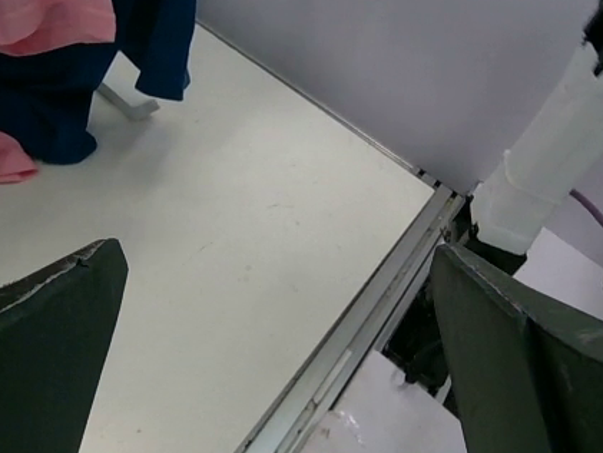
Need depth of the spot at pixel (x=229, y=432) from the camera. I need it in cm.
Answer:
48.2 cm
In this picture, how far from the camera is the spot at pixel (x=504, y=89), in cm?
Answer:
77.5 cm
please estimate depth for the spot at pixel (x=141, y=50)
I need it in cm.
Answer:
55.6 cm
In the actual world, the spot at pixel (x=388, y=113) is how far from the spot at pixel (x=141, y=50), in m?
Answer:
0.440 m
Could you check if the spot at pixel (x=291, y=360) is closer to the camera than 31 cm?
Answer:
no
